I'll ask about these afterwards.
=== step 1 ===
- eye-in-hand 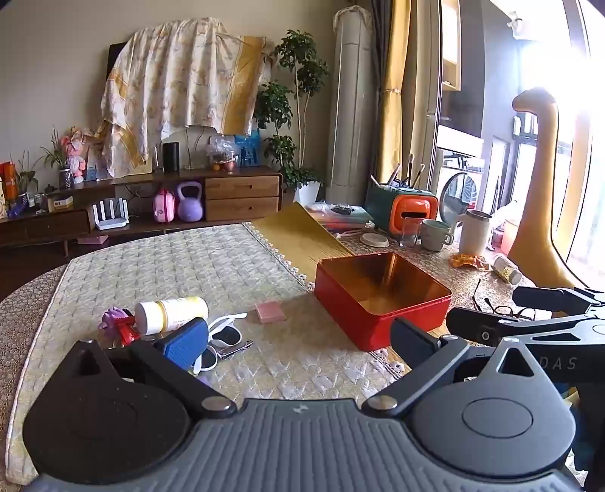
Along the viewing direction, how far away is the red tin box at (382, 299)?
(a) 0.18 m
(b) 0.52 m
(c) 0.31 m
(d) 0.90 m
(b)
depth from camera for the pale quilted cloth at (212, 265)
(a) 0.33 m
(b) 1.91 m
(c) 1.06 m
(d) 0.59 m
(d)
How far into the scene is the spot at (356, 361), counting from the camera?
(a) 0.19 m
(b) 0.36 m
(b)
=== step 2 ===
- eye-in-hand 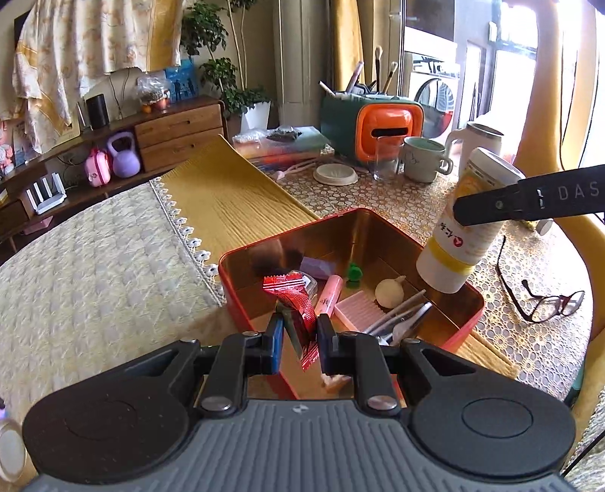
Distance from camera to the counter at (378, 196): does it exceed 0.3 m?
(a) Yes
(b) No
(a)
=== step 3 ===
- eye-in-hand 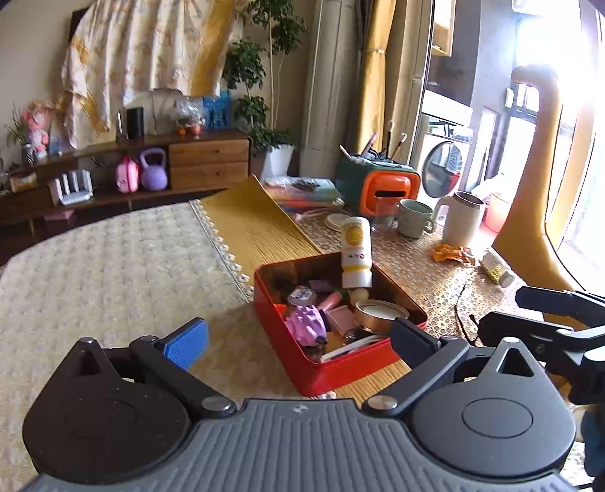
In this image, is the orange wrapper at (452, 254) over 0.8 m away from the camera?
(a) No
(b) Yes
(a)
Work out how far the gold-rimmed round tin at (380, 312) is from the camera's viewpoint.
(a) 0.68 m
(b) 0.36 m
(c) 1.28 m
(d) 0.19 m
(b)
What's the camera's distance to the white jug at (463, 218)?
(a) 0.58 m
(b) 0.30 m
(a)
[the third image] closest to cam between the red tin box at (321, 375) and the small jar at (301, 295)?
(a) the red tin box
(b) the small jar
(a)
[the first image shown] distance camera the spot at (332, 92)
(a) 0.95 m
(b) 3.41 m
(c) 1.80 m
(c)
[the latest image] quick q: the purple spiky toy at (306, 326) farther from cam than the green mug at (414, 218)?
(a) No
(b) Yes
(a)
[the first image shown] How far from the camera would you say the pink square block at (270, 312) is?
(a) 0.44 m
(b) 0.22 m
(a)
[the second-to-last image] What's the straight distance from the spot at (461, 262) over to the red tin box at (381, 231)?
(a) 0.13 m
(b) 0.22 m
(a)
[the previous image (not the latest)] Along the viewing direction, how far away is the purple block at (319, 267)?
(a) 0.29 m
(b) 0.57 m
(a)
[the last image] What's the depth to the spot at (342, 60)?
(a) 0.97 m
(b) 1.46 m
(b)
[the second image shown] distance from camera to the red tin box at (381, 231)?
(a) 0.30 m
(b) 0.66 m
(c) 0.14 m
(a)
